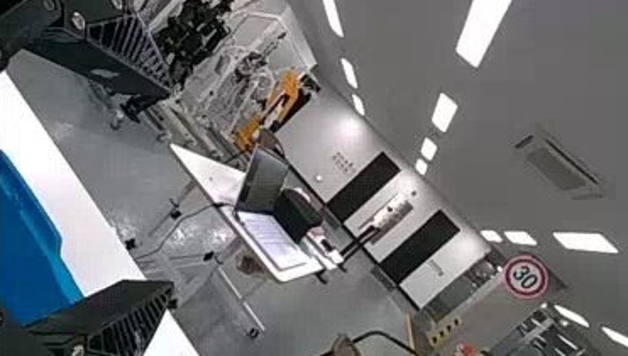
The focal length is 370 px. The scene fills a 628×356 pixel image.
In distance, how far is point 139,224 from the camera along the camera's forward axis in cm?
214.1

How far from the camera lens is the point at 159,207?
2.51m

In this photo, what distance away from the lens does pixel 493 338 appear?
7096 millimetres

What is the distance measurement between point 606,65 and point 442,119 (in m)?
3.02

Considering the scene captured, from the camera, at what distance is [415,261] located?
30.350ft

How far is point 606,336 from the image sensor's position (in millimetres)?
7140

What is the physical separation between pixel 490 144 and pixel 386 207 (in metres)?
4.49

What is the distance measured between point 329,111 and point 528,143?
5.50 meters

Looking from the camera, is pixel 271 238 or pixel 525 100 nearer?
pixel 271 238

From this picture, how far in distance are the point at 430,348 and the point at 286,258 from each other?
23.368ft

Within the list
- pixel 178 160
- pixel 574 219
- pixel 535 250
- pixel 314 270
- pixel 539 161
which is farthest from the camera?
pixel 535 250

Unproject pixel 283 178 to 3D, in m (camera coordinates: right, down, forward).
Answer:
(-0.127, 0.004, 1.517)

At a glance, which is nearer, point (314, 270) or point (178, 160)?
point (178, 160)

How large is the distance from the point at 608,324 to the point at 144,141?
7981 millimetres

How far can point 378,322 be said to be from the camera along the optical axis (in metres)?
5.35

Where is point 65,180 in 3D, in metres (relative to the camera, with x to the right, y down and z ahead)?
(-0.341, 0.003, 0.490)

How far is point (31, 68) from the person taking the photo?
2.57 metres

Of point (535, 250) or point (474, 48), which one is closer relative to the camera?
point (474, 48)

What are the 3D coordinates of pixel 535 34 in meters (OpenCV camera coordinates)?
(1.614, -1.044, 2.725)

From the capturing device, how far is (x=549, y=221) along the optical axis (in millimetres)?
5164

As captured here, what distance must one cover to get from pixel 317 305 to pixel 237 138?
389.3 cm

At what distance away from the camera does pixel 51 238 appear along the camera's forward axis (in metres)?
0.29

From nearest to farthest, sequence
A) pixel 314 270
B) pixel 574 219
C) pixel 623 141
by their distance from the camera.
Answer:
pixel 314 270
pixel 623 141
pixel 574 219
